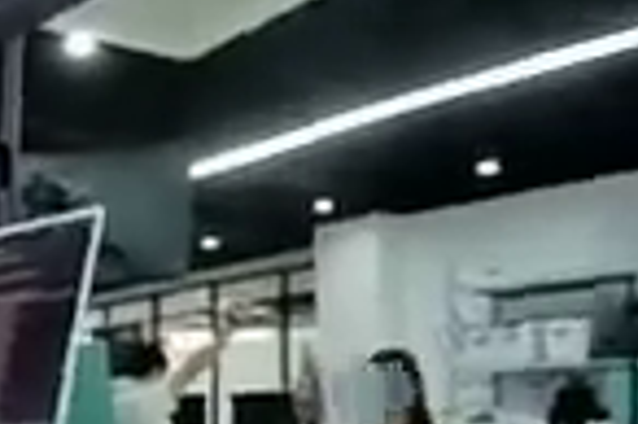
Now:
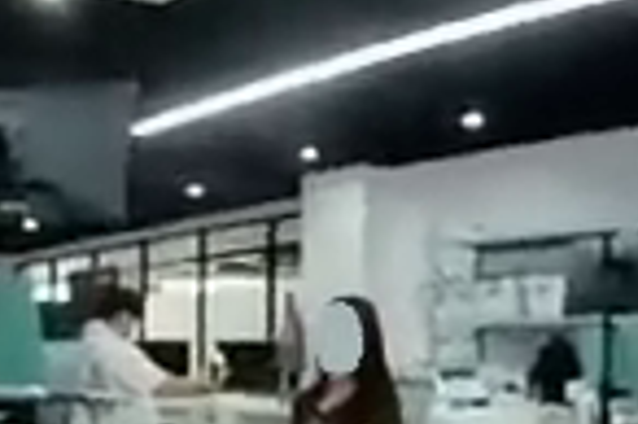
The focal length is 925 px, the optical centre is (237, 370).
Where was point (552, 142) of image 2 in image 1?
[566, 186]
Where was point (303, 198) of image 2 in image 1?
[316, 249]
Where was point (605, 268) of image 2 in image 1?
[629, 311]
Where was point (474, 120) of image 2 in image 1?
[490, 167]
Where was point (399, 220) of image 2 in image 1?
[414, 268]
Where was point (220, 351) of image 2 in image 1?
[234, 403]
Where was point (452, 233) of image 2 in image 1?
[468, 280]
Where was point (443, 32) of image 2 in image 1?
[468, 82]
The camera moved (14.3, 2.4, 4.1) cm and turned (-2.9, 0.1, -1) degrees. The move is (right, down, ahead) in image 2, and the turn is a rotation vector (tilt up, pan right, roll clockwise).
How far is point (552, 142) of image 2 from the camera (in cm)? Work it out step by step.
Same point in image 1: (566, 186)
Lens distortion: too large to triangulate
Estimated depth: about 532.2 cm
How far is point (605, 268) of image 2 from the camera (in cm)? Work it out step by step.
Same point in image 1: (629, 311)
Lens distortion: too large to triangulate
Estimated depth: about 344.4 cm
